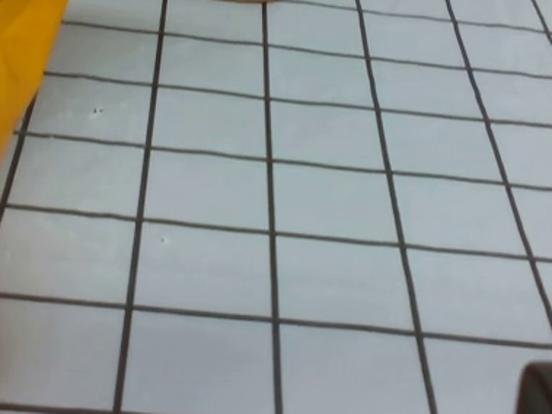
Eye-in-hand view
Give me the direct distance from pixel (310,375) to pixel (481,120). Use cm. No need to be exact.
about 16 centimeters
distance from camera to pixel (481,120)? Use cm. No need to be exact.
about 39 centimeters
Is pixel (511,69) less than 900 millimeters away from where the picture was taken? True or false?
true
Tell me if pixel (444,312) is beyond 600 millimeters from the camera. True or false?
false
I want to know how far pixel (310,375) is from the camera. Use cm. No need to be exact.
about 28 centimeters
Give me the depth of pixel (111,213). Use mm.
about 309 millimeters
